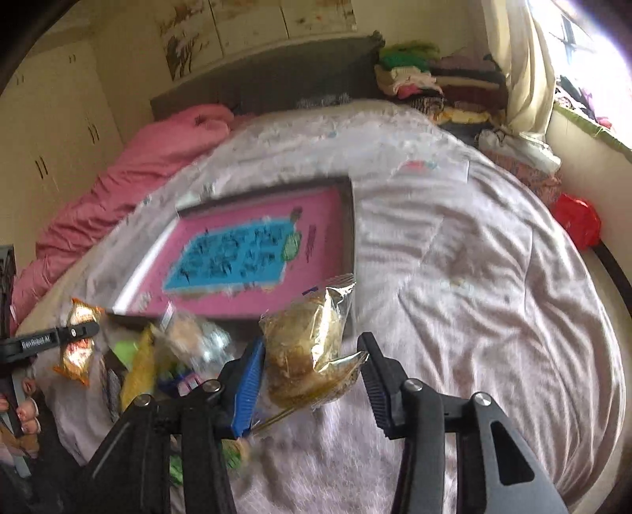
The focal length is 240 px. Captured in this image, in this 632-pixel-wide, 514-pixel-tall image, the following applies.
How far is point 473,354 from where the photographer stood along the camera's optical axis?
0.15 m

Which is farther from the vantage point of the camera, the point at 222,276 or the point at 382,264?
the point at 222,276

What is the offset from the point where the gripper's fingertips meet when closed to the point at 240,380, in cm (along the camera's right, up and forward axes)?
(-2.7, -0.1, -5.0)

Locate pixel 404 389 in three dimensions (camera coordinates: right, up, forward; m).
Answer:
(0.031, -0.039, 0.073)

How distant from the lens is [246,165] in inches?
21.66

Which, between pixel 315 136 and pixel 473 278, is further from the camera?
pixel 315 136

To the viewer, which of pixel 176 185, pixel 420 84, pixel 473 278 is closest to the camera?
pixel 473 278

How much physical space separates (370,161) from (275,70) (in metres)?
1.79

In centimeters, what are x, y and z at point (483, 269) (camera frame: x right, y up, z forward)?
(17.1, 0.6, 20.0)

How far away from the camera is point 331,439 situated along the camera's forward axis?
13.1 cm

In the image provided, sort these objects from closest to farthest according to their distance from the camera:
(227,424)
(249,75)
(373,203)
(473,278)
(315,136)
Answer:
(227,424)
(473,278)
(373,203)
(315,136)
(249,75)

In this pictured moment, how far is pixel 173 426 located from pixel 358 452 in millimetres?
115

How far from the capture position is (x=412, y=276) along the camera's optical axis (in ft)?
0.71

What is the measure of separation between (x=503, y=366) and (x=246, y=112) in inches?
86.87

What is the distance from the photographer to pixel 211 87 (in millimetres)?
1508

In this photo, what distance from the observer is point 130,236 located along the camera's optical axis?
423 mm

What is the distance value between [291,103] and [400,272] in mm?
1951

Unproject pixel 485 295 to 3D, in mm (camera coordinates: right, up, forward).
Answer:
(158, -18, 182)

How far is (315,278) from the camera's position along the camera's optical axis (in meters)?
0.23

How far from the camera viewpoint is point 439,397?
2.58 inches

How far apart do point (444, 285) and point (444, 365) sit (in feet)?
0.27

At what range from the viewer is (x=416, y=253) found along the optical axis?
0.23m

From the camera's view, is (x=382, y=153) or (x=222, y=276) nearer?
(x=222, y=276)

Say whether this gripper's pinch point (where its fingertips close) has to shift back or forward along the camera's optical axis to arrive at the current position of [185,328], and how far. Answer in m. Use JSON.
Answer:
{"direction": "forward", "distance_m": 0.027}

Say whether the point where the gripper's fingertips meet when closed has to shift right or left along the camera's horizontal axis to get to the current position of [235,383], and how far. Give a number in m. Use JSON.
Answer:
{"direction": "left", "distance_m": 0.029}

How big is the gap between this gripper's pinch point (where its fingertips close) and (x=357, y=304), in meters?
0.08

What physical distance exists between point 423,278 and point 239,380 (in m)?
0.19
